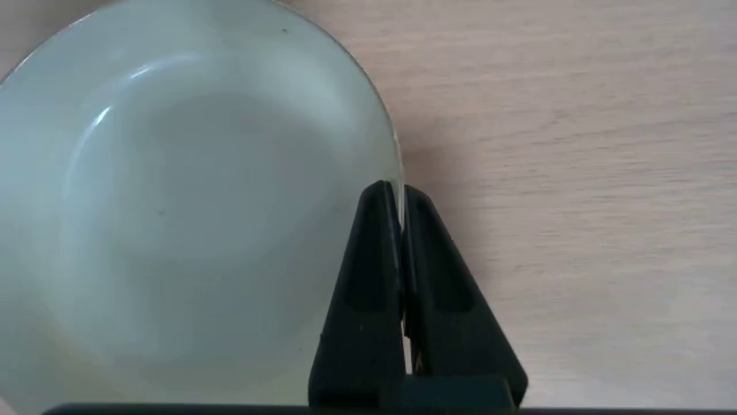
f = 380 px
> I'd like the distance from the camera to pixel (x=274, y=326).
around 150 mm
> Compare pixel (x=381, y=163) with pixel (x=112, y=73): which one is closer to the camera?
pixel (x=381, y=163)
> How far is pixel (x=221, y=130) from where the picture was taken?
around 153 mm
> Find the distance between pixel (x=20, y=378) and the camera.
around 132 mm
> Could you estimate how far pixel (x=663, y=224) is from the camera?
around 148 mm
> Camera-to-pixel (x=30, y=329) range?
around 141 mm
